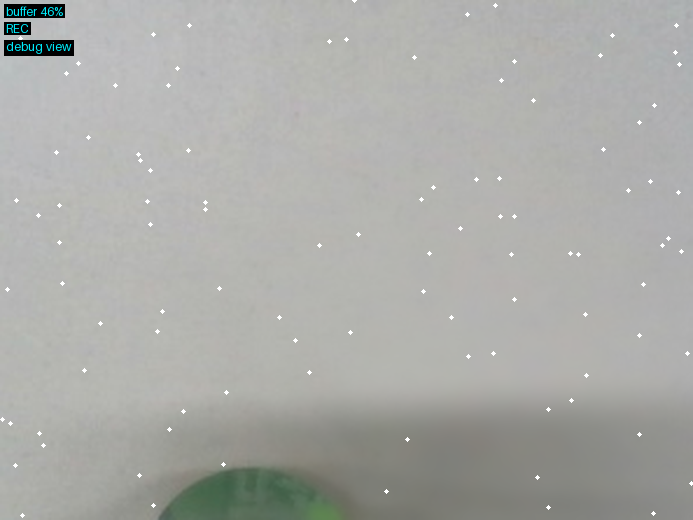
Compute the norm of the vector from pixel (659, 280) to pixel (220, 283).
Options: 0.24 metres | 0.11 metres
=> 0.11 metres
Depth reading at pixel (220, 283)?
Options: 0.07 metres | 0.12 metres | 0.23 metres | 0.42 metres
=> 0.23 metres
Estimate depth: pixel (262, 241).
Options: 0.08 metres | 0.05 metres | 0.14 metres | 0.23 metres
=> 0.23 metres
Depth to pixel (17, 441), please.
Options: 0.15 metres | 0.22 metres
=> 0.22 metres
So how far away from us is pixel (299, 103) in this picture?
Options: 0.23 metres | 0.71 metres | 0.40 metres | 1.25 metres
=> 0.23 metres
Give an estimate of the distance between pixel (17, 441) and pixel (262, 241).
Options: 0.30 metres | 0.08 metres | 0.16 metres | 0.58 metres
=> 0.08 metres
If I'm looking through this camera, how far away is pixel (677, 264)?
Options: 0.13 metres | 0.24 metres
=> 0.24 metres
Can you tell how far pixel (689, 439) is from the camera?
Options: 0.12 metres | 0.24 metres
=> 0.24 metres
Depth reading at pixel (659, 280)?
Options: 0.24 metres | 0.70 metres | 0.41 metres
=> 0.24 metres
